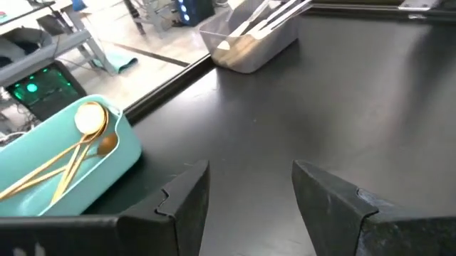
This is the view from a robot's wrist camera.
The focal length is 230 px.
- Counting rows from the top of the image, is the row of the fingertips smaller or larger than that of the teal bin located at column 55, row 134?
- Larger.
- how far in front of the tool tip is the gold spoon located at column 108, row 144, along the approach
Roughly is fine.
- 0.25 m.
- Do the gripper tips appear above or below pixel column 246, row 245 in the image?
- Above.
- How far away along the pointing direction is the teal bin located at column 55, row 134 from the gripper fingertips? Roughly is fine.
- 0.25 m.
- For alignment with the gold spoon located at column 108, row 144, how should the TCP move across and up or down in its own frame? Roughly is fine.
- Left 0.21 m; down 0.10 m.
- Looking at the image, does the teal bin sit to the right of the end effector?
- No.
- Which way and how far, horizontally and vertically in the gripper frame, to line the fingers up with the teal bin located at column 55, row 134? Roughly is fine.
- Left 0.29 m; down 0.08 m.
